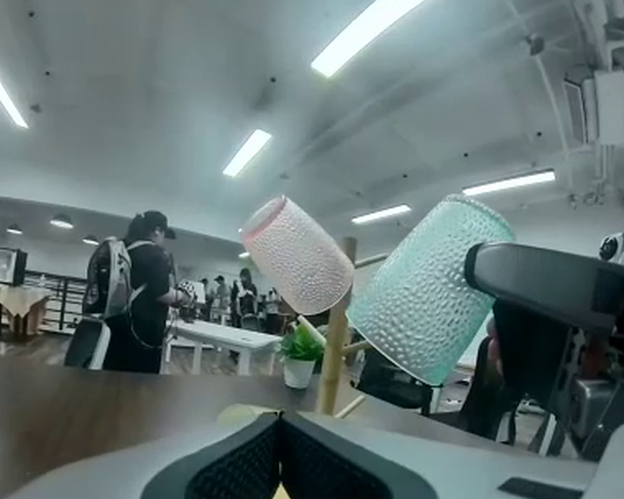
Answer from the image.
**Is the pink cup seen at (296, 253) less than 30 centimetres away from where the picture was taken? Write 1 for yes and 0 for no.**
1

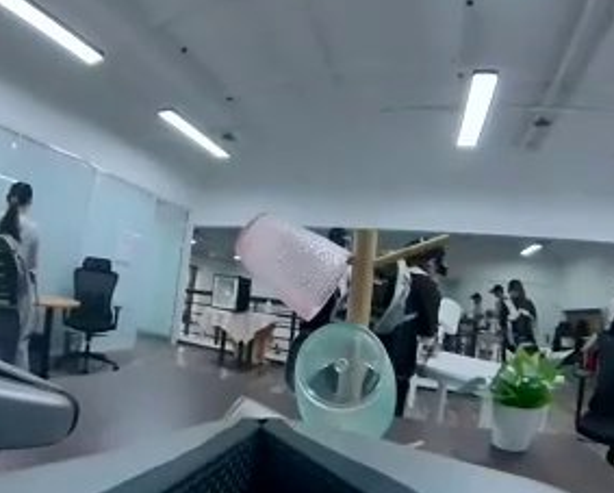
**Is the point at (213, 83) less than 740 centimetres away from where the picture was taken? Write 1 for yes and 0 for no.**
1

